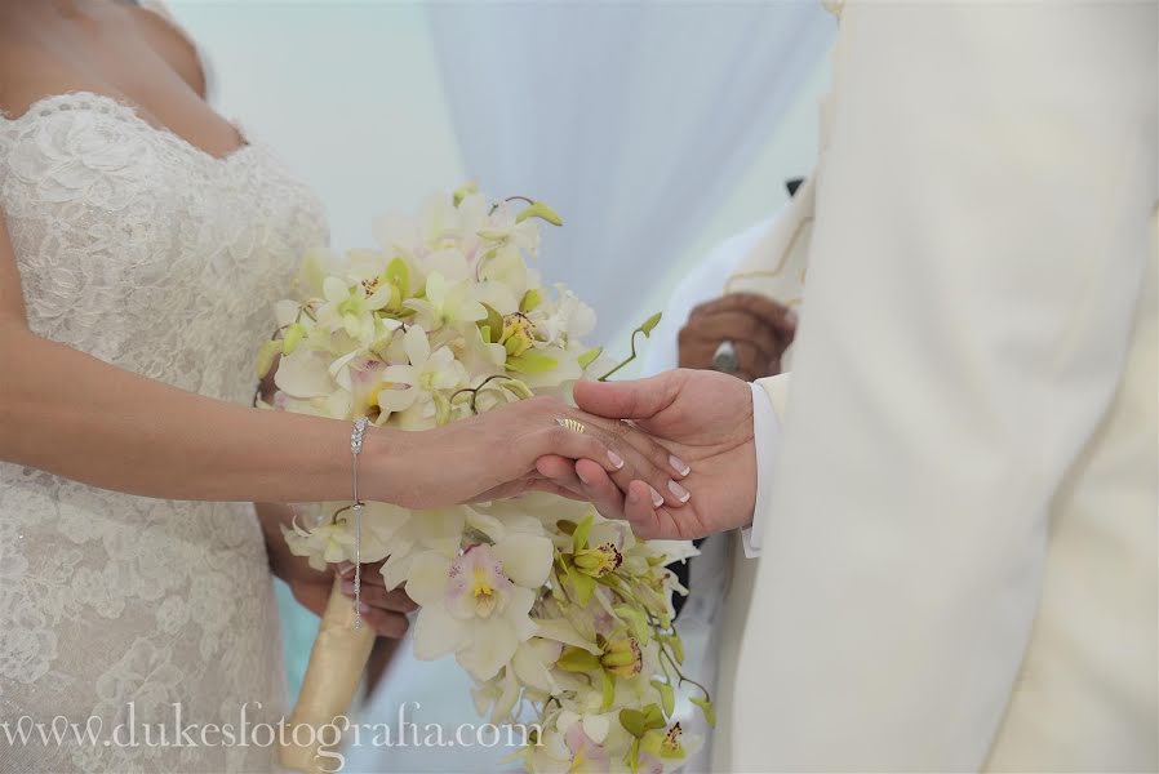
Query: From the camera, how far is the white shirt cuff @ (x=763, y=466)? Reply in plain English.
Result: Along the camera's viewing axis, the white shirt cuff @ (x=763, y=466) is 0.885 m out.
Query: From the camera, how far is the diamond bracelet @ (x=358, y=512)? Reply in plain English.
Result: Along the camera's viewing axis, the diamond bracelet @ (x=358, y=512) is 0.883 m out.
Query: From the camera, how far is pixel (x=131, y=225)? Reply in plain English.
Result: Along the camera's viewing axis, pixel (x=131, y=225) is 0.937 m out.
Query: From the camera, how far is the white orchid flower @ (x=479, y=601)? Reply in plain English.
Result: Along the camera's viewing axis, the white orchid flower @ (x=479, y=601) is 0.857 m out.
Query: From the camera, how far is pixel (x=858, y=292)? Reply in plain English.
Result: Along the camera's viewing axis, pixel (x=858, y=292) is 0.644 m out.
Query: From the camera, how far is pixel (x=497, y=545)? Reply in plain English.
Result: Along the camera's viewing axis, pixel (x=497, y=545) is 0.862 m out.
